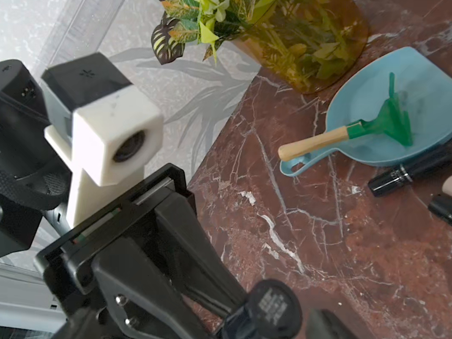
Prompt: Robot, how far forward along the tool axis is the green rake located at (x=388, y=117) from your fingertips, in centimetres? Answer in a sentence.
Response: Projected onto the approach axis, the distance from the fingertips to the green rake located at (x=388, y=117) comes to 26.3 centimetres.

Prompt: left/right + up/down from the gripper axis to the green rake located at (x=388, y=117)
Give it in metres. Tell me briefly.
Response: You'd move 0.221 metres right and 0.023 metres down.

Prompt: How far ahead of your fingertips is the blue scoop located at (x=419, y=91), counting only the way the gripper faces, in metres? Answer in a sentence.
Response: Moving straight along its axis, the tool tip reaches the level of the blue scoop located at (x=419, y=91) after 0.268 metres.

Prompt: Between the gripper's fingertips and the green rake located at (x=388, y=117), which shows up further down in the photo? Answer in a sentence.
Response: The gripper's fingertips are further down in the photo.

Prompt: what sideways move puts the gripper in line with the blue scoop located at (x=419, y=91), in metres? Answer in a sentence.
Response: The off-center distance of the blue scoop located at (x=419, y=91) from the gripper centerline is 0.251 metres right.

